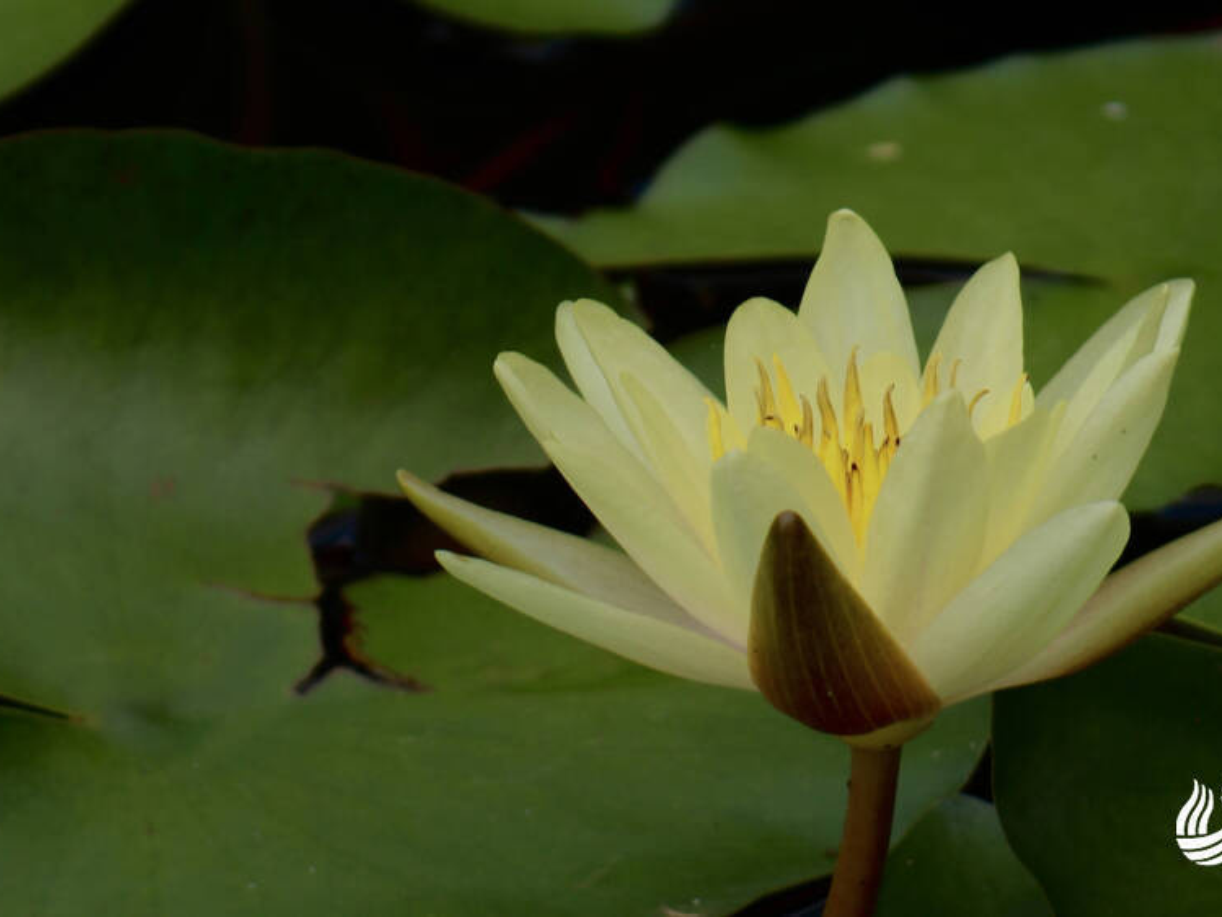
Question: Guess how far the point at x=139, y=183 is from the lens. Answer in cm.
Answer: Around 37 cm

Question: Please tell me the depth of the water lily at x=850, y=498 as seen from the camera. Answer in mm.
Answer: Around 264 mm

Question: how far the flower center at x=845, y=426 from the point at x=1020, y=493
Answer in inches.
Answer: Around 1 in

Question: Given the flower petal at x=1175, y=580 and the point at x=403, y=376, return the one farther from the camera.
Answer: The point at x=403, y=376

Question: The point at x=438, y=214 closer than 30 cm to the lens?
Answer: Nope

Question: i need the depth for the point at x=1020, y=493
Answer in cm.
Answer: Around 26 cm

